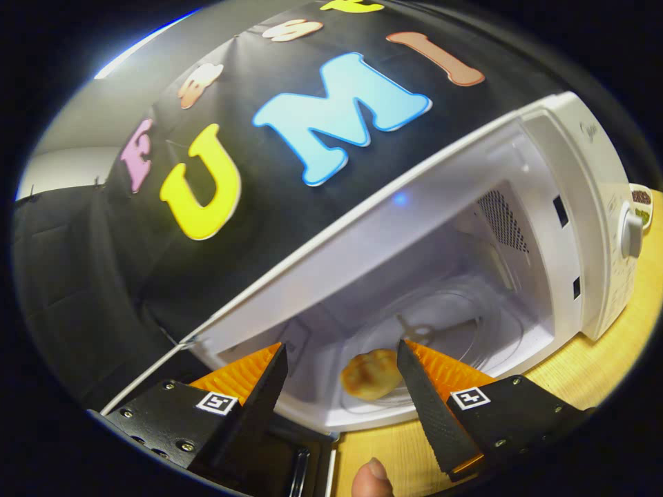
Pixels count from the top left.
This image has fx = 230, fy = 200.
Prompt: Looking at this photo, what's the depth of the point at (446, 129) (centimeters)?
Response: 36.7 cm

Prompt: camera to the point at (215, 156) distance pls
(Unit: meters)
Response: 0.502 m

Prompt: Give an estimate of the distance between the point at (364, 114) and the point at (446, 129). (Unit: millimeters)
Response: 176 mm

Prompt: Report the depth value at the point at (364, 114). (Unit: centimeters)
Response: 39.2 cm

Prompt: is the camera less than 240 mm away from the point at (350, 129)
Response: Nope

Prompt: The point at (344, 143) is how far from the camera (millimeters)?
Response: 425 mm

